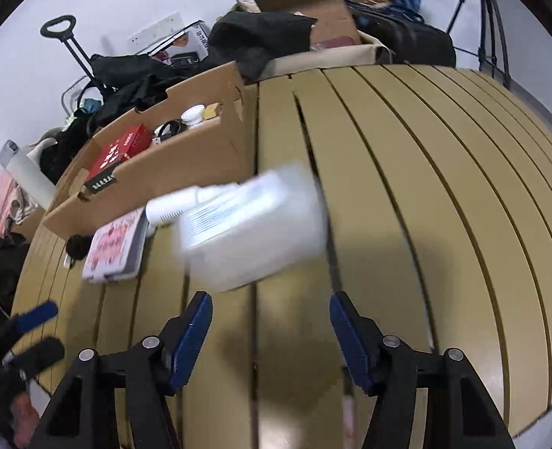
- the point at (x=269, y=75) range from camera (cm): 37.7
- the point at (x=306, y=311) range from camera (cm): 14.5
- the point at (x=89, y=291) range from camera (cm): 20.4
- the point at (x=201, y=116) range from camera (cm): 31.9
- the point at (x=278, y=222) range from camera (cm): 13.6
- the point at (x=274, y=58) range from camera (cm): 36.5
